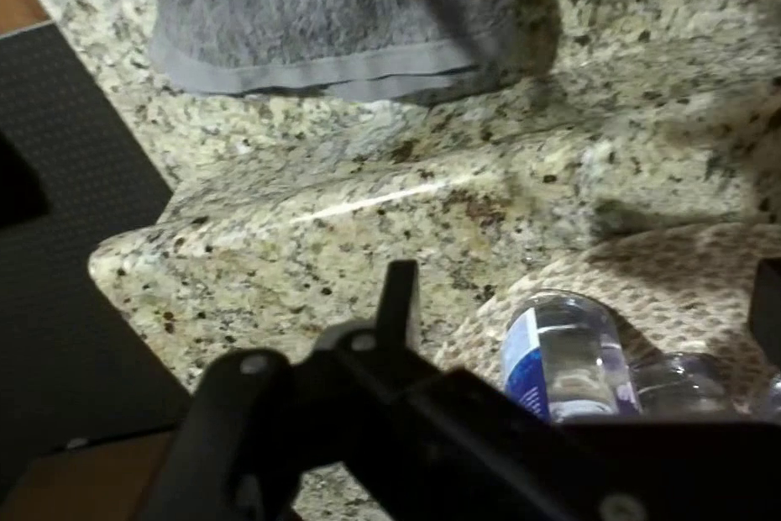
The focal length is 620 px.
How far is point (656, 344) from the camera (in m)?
0.40
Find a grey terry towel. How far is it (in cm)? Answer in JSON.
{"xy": [337, 14], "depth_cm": 30.3}
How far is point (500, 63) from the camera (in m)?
0.41
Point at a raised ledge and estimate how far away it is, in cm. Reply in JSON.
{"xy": [471, 216], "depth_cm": 35.0}
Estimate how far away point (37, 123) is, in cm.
136.1
